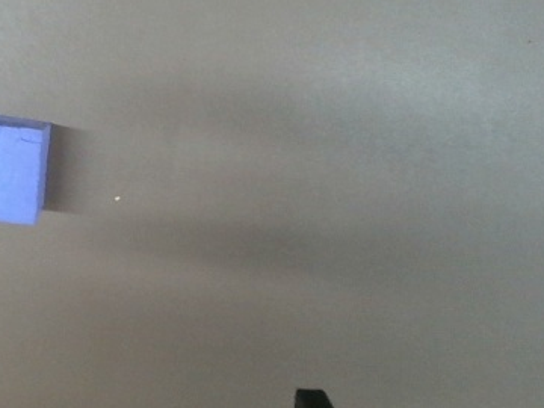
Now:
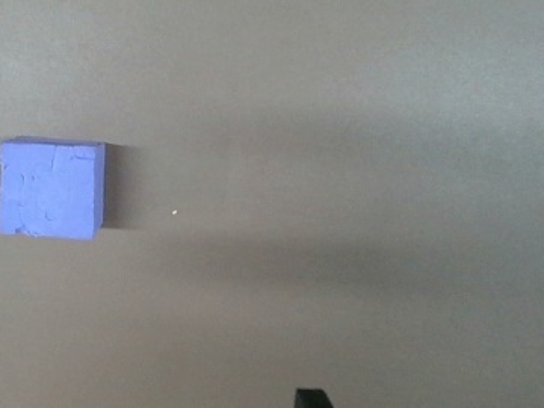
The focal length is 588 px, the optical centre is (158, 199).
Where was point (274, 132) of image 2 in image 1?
[222, 125]
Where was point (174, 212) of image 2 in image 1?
[117, 198]
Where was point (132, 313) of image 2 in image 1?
[68, 297]
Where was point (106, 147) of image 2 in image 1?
[52, 128]
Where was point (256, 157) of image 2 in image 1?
[203, 149]
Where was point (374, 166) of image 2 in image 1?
[315, 166]
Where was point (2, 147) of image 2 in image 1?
out of view
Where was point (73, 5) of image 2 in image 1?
out of view
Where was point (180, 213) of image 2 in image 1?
[123, 200]
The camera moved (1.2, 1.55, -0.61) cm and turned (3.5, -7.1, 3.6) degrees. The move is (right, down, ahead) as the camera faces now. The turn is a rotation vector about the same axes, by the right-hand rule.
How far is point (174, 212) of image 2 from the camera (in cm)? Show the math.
Same point in image 1: (117, 198)
Lens distortion: small
Corrected for the turn = (117, 198) rotated by (-3.5, 7.1, -3.6) degrees = (191, 234)
Disparity in y = 234 - 212 = 22 px
Pixels from centre = 234 - 199 = 35 px
Depth = (focal length * move down - pixels from centre * move ahead) / disparity = (588 * 1.55 - 35 * (-0.61)) / 22 = (911.4 - (-21.35)) / 22 = 932.75 / 22 = 42.4 cm
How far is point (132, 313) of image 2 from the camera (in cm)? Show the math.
Same point in image 1: (68, 297)
Lens distortion: small
Corrected for the turn = (68, 297) rotated by (-3.5, 7.1, -3.6) degrees = (148, 336)
Disparity in y = 336 - 313 = 23 px
Pixels from centre = 336 - 199 = 137 px
Depth = (focal length * move down - pixels from centre * move ahead) / disparity = (588 * 1.55 - 137 * (-0.61)) / 23 = (911.4 - (-83.57)) / 23 = 994.97 / 23 = 43.3 cm
